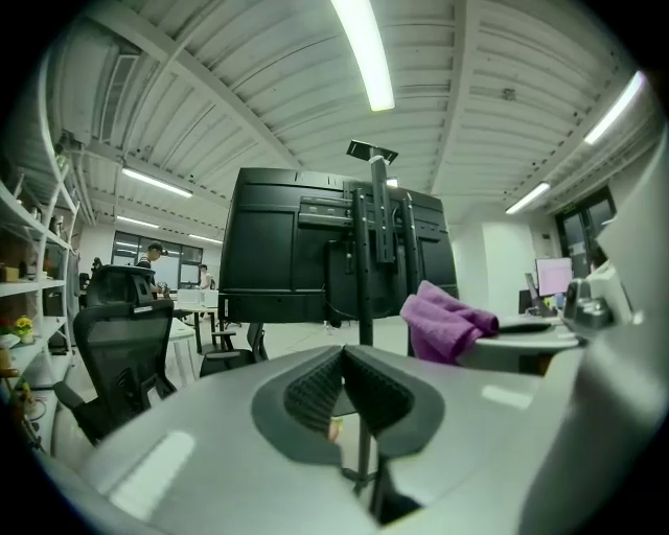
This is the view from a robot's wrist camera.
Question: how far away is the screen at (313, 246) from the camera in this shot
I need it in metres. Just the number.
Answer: 0.619

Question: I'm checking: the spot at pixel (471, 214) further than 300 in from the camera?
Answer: no

